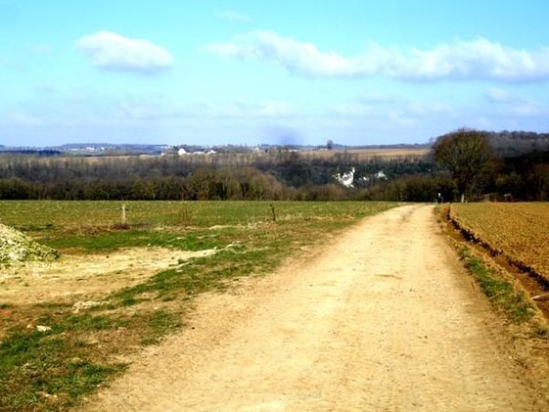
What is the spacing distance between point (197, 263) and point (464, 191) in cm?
6723

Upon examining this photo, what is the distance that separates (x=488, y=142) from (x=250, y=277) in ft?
244

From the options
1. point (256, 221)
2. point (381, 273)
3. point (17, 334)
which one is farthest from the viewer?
point (256, 221)

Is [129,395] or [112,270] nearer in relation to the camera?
[129,395]

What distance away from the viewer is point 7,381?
22.6 ft

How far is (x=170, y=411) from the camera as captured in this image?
5.99 meters

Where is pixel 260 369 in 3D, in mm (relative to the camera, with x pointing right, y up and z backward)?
(-188, -2244, -7318)

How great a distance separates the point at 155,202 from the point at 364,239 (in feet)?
180

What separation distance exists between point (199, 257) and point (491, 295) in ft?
31.0

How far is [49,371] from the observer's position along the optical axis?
7211mm

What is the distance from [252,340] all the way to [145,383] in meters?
2.24

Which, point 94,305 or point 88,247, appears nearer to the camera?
point 94,305

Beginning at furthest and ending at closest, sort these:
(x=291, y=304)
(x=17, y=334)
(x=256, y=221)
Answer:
1. (x=256, y=221)
2. (x=291, y=304)
3. (x=17, y=334)

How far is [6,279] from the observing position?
14.9m

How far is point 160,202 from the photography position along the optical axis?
7395 cm

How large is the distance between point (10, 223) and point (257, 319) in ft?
105

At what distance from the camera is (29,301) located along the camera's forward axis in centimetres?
1206

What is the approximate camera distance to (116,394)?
21.3 feet

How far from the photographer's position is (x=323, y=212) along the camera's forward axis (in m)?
44.0

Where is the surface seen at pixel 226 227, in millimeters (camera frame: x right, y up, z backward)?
(-2681, -1207, -29880)

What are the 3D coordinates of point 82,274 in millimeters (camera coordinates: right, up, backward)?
(-5626, -2011, -15685)

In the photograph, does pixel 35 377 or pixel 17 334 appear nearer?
pixel 35 377

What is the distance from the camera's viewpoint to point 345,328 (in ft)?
30.6
